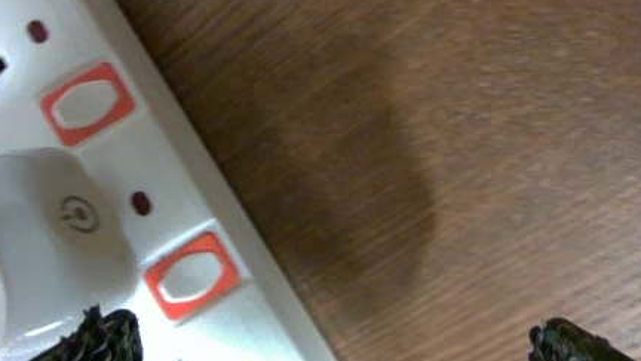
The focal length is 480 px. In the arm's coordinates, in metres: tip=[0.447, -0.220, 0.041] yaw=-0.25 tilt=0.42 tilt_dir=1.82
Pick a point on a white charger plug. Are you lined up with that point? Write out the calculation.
White charger plug: at (20, 207)
Going straight down, the gripper lands at: (379, 269)
Gap right in the image ≈ -0.072 m
Gap up in the image ≈ 0.024 m
Image right, in the arm's axes = (cos(yaw), sin(yaw)) = (cos(-0.25), sin(-0.25)) = (0.969, -0.247)
Image up, in the arm's axes = (-sin(yaw), cos(yaw)) = (0.247, 0.969)
Move = gap right · image right + gap up · image up = -0.072 · (0.969, -0.247) + 0.024 · (0.247, 0.969) = (-0.064, 0.041) m
Goal = tip + move = (0.447, -0.220) + (-0.064, 0.041) = (0.383, -0.179) m
Distance to move = √((-0.064)² + 0.041²) = 0.076 m
Lined up (within 0.02 m)? 0.076 ≥ 0.02, so no
